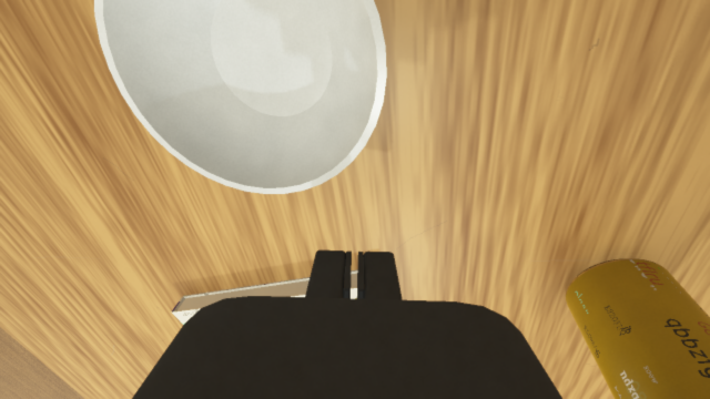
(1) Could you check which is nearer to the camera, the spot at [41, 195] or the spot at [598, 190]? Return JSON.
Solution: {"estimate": "spot at [598, 190]"}
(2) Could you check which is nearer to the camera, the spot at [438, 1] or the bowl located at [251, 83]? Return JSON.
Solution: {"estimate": "spot at [438, 1]"}
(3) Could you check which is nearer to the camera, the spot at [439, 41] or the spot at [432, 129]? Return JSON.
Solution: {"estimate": "spot at [439, 41]"}
